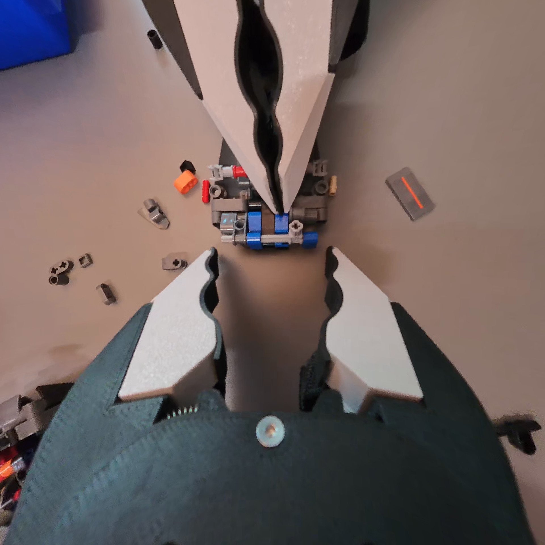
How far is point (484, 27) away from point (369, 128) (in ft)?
0.337

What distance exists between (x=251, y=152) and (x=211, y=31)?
44mm

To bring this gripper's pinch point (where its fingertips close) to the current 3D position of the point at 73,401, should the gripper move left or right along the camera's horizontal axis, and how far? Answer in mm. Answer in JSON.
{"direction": "left", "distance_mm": 51}

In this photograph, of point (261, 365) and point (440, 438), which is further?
point (261, 365)

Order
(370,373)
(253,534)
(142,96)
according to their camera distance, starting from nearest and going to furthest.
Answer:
(253,534) → (370,373) → (142,96)

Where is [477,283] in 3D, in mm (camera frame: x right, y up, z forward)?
(128, -7, 143)

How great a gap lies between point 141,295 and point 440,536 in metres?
0.173

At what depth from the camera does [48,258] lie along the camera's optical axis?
16.7cm

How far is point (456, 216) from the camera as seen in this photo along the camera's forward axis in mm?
147

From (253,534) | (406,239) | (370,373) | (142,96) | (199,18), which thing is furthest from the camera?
(142,96)

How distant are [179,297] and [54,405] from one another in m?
0.125

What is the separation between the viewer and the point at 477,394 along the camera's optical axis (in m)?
0.138

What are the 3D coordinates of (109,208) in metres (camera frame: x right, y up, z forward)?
(-0.118, 0.047, 0.166)

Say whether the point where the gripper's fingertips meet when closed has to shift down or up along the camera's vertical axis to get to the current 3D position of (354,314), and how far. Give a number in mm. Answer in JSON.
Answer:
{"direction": "down", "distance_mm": 31}

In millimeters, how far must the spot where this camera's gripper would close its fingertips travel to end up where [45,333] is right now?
172

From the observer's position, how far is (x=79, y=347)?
0.160 meters

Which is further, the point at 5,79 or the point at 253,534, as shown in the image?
the point at 5,79

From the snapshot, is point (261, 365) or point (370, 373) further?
point (261, 365)

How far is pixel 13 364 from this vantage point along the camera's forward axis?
0.532 ft

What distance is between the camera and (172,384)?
0.202ft

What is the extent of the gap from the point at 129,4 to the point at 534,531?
0.443 meters

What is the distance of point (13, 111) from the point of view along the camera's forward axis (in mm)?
178

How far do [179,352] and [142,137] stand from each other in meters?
0.172

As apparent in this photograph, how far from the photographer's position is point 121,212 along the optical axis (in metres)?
0.165

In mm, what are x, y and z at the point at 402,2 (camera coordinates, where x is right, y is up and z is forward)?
(91, 190, 161)

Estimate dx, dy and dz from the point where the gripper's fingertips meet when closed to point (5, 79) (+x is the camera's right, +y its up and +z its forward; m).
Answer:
(-0.211, 0.137, 0.029)

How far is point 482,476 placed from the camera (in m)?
0.046
